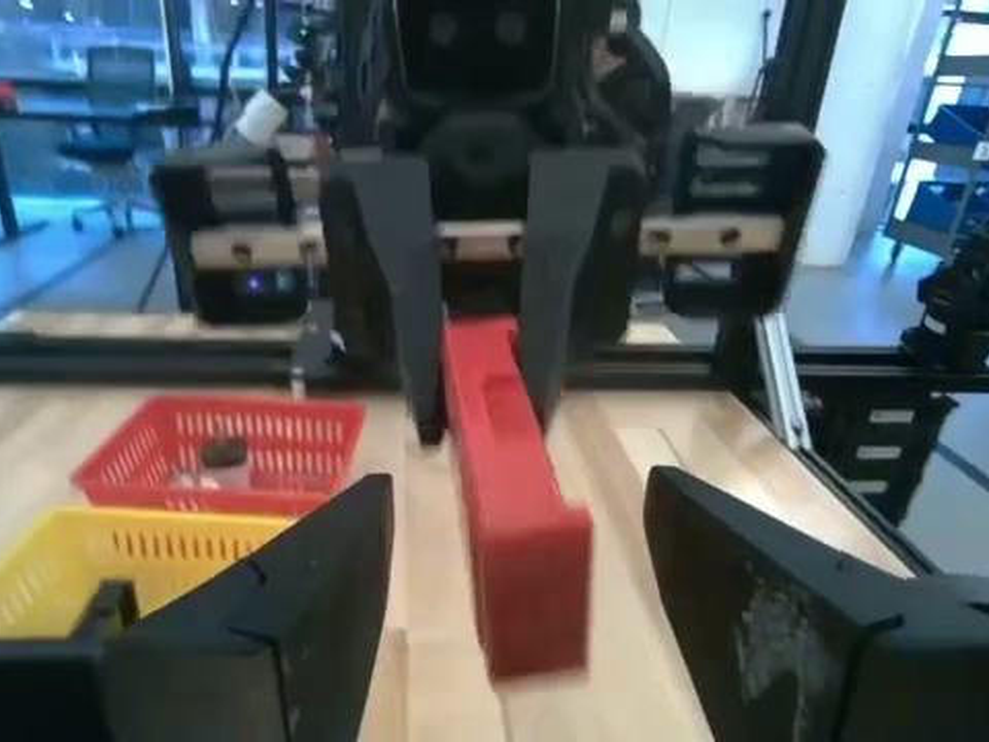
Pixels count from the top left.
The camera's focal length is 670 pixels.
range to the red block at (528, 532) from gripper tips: 2.3 centimeters
